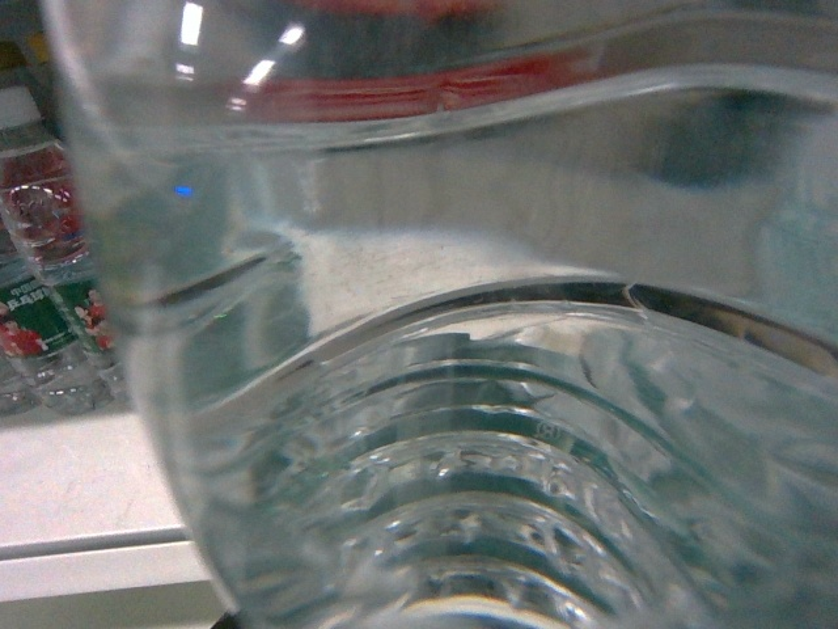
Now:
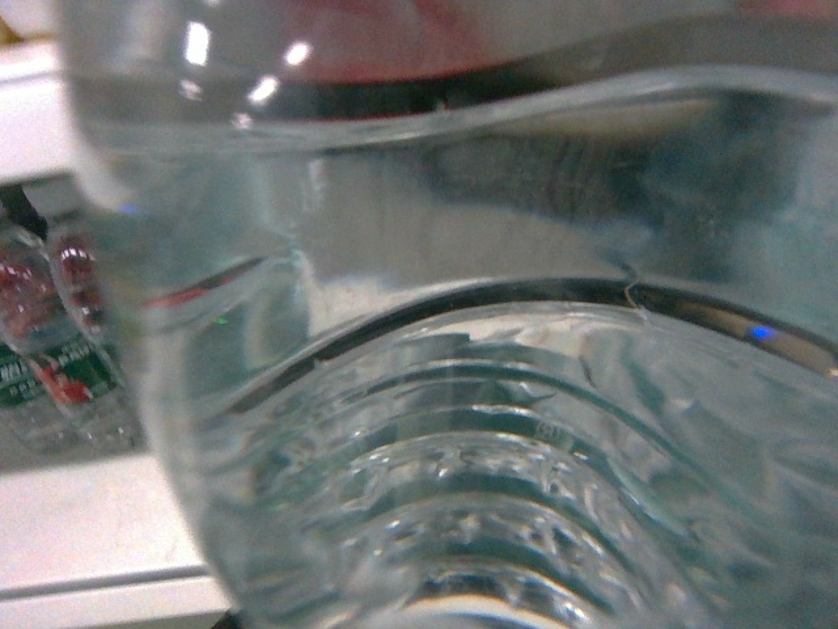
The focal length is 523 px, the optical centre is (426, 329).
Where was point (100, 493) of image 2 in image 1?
[52, 456]
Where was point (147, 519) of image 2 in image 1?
[100, 483]
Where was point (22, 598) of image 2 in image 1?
out of view
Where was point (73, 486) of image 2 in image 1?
[25, 449]
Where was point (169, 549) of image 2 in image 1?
[121, 513]
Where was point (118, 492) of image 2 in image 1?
[72, 455]
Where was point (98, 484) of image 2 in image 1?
[52, 446]
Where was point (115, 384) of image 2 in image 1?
[73, 337]
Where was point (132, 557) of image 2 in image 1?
[80, 522]
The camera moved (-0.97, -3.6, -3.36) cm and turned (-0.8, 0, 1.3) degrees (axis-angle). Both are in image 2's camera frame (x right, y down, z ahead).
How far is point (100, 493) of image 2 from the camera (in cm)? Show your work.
Match in image 1: (52, 456)
Lens distortion: small
Corrected for the turn = (52, 456) rotated by (0.8, 0, -1.3) degrees = (56, 457)
Disparity in x = 56 - 100 = -44 px
Pixels from centre = 56 - 426 = -370 px
Depth = (focal length * move right - pixels from centre * move ahead) / disparity = (523 * (-0.97) - (-370) * (-3.36)) / (-44) = (-507.31 - 1243.2) / (-44) = -1750.51 / (-44) = 39.8 cm
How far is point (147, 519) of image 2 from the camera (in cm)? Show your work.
Match in image 1: (100, 483)
Lens distortion: small
Corrected for the turn = (100, 483) rotated by (0.8, 0, -1.3) degrees = (105, 482)
Disparity in x = 105 - 147 = -42 px
Pixels from centre = 105 - 426 = -321 px
Depth = (focal length * move right - pixels from centre * move ahead) / disparity = (523 * (-0.97) - (-321) * (-3.36)) / (-42) = (-507.31 - 1078.56) / (-42) = -1585.87 / (-42) = 37.8 cm
